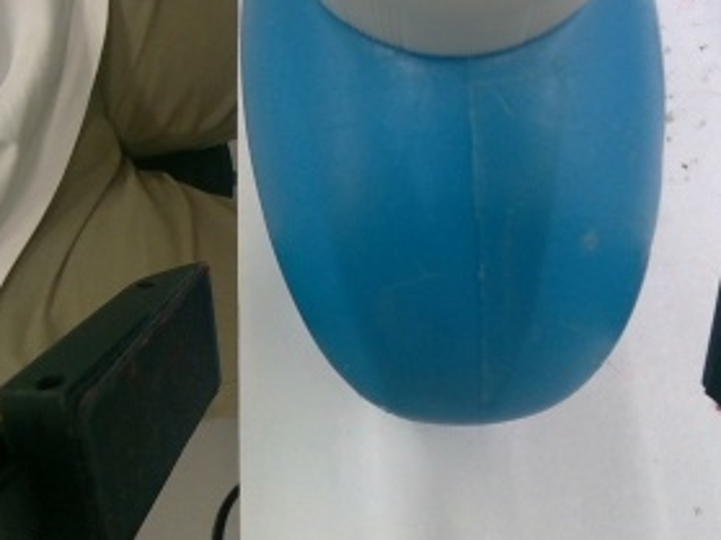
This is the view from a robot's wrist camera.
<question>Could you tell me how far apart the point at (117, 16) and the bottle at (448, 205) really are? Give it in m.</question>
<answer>0.397 meters</answer>
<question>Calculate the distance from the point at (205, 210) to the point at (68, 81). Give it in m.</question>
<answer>0.111 meters</answer>
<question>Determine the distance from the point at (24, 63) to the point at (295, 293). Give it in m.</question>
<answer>0.334 meters</answer>
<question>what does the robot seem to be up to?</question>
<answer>it looks like it's lining up to grab the blue object with the whitish top.</answer>
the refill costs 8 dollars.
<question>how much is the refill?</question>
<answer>the refill is 8 dollars.</answer>
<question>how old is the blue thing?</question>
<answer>i can't tell its age from a photo.</answer>
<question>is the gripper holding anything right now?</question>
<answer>no, its jaws are open and don't seem to be touching anything.</answer>
